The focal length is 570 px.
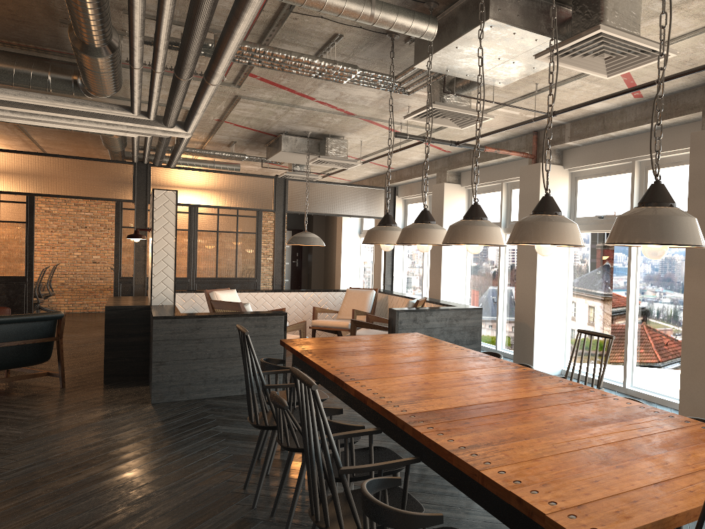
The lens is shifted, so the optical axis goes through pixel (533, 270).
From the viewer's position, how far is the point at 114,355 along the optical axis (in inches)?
243

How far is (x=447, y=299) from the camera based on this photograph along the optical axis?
375 inches

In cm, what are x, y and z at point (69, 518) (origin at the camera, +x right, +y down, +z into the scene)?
(-252, 134, 311)

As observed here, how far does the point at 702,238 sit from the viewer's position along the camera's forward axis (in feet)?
6.47

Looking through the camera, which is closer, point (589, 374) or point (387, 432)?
point (387, 432)

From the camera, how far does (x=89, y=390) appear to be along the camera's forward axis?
578 centimetres

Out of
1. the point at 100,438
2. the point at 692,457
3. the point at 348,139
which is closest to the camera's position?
the point at 692,457

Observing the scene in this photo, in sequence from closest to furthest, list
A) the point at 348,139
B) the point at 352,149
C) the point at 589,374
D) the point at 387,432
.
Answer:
the point at 387,432 → the point at 589,374 → the point at 348,139 → the point at 352,149

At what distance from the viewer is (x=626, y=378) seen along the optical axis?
643 centimetres

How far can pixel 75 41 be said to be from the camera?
3.78 m

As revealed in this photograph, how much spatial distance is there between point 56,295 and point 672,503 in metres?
14.5

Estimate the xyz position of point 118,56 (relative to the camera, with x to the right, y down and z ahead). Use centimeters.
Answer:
(-299, -154, 412)

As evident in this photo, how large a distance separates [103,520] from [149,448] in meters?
1.23

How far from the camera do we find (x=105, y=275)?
12.3 m

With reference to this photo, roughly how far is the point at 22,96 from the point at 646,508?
6194 mm

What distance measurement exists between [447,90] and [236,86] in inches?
92.5

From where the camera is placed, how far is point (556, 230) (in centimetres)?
246

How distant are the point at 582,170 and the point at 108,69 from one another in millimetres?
4797

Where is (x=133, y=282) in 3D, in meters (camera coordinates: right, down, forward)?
(-6.07, 0.18, 8.68)

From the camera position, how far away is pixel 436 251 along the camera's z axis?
31.5 ft

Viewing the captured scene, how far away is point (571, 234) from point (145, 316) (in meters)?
5.89

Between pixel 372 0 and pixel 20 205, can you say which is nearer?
pixel 372 0

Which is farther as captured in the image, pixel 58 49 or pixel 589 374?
pixel 589 374
